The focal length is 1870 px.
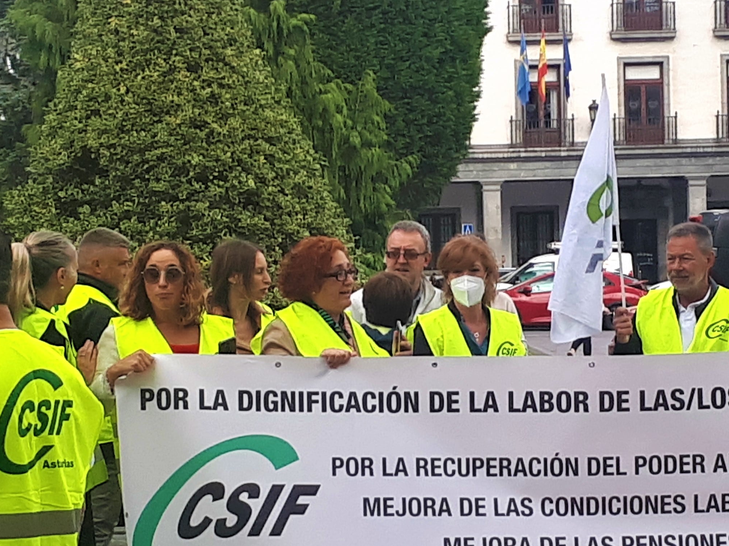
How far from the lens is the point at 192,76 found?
16840 mm

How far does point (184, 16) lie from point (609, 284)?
1667cm

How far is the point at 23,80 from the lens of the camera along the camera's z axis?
112ft

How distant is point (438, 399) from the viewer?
701 centimetres

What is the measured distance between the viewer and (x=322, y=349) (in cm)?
726

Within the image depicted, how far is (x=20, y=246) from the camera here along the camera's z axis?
645cm

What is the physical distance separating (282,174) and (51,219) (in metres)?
2.19

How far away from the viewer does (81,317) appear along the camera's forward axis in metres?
8.40

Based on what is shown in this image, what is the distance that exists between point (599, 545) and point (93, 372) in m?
2.05

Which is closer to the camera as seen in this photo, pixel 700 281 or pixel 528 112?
pixel 700 281

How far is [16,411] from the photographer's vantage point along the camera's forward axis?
4079mm

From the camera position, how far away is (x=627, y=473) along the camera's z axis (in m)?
7.03

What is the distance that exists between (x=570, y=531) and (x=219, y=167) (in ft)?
33.3

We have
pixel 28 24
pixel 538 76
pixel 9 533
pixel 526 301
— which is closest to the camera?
pixel 9 533

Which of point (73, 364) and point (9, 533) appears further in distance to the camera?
point (73, 364)

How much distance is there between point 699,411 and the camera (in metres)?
7.05

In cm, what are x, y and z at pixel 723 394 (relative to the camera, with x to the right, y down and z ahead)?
(137, 46, 705)

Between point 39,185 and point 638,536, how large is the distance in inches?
420

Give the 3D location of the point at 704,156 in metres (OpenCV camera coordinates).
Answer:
(10.97, -3.77, 60.02)

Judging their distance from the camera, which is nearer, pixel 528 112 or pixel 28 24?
pixel 28 24

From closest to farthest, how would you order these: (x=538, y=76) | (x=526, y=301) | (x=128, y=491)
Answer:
(x=128, y=491)
(x=526, y=301)
(x=538, y=76)

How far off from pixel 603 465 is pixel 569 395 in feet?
0.97

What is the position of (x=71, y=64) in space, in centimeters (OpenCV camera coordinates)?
(-270, -193, 1750)
